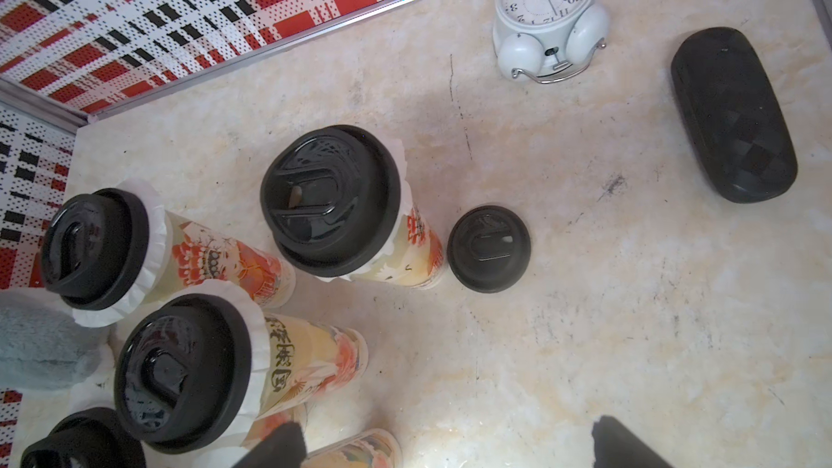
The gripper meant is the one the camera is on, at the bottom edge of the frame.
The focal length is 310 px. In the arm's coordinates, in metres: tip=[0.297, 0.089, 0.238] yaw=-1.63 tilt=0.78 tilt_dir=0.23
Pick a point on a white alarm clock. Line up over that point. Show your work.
White alarm clock: at (549, 33)
Going straight down, the gripper lands at: (507, 391)
Error right in the picture ≈ 0.065 m
Error up in the picture ≈ 0.329 m
Picture right, in the arm's axes = (cos(yaw), sin(yaw)) = (cos(-1.63), sin(-1.63)) = (-0.059, -0.998)
Picture up, in the arm's axes = (-sin(yaw), cos(yaw)) = (0.998, -0.059)
Move = error right × picture right + error up × picture up = 0.065 × (-0.059, -0.998) + 0.329 × (0.998, -0.059) = (0.325, -0.084) m
Target = tip + move = (0.297, 0.089) + (0.325, -0.084) = (0.622, 0.005) m
Length of the move = √(0.325² + (-0.084)²) = 0.336 m
Lined up before the move (within 0.02 m)? 0.336 ≥ 0.02, so no
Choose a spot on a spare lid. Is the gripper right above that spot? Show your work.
Spare lid: at (487, 248)
Going straight down, the gripper lands at: (507, 391)
Error right in the picture ≈ -0.012 m
Error up in the picture ≈ 0.133 m
Picture right, in the arm's axes = (cos(yaw), sin(yaw)) = (cos(-1.63), sin(-1.63)) = (-0.059, -0.998)
Picture up, in the arm's axes = (-sin(yaw), cos(yaw)) = (0.998, -0.059)
Move = error right × picture right + error up × picture up = -0.012 × (-0.059, -0.998) + 0.133 × (0.998, -0.059) = (0.133, 0.004) m
Target = tip + move = (0.297, 0.089) + (0.133, 0.004) = (0.430, 0.093) m
Length of the move = √(0.133² + 0.004²) = 0.133 m
Lined up (within 0.02 m)? 0.133 ≥ 0.02, so no
